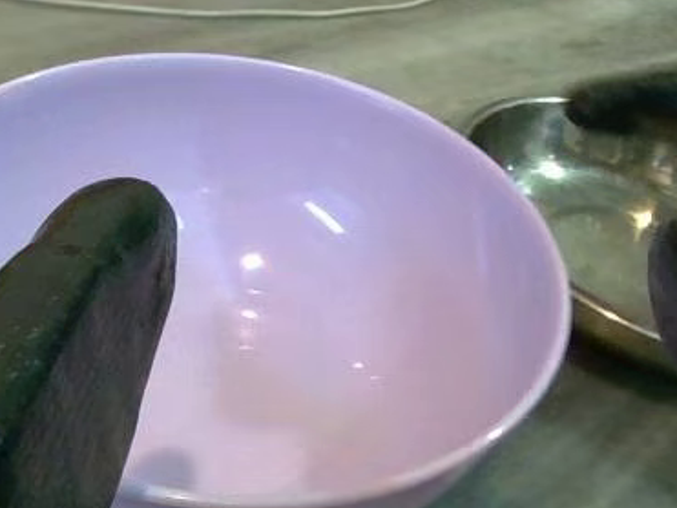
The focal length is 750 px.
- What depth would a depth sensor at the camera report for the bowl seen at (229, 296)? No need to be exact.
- 0.22 metres.
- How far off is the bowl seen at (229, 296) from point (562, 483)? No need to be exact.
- 0.11 metres.
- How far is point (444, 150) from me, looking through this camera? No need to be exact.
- 0.21 metres.
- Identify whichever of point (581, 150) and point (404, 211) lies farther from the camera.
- Point (581, 150).
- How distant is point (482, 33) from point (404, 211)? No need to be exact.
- 0.27 metres.
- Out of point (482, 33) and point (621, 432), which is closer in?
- Point (621, 432).
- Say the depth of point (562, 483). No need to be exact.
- 0.20 metres.
